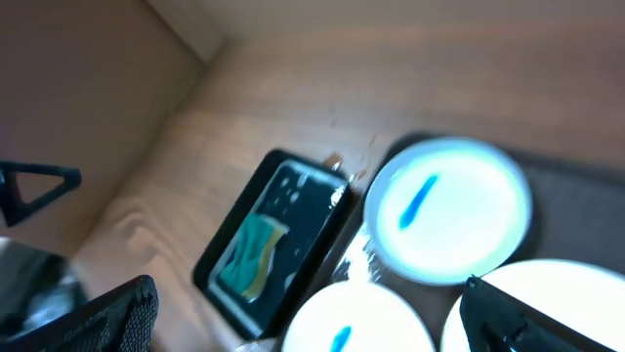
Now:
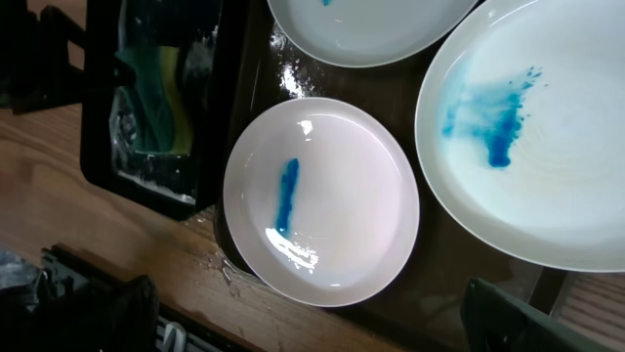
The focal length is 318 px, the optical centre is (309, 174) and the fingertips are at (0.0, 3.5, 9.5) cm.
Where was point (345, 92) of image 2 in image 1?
[400, 290]
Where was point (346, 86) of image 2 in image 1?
[401, 285]
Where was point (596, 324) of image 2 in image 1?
out of view
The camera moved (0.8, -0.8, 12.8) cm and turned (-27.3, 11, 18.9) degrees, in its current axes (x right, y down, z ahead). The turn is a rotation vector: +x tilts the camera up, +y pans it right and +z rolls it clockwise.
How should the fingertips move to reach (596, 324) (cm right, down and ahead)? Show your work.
In image 1: out of view, so can't triangulate
Depth ≈ 22.2 cm
Right of the camera ≈ 20.2 cm
Down from the camera ≈ 10.5 cm
Offset = (right, down, depth) − fingertips = (20.2, 10.5, 22.2) − (0.0, 3.5, 9.5) = (20.2, 7.0, 12.7) cm
Is that point where the fingertips would close? no
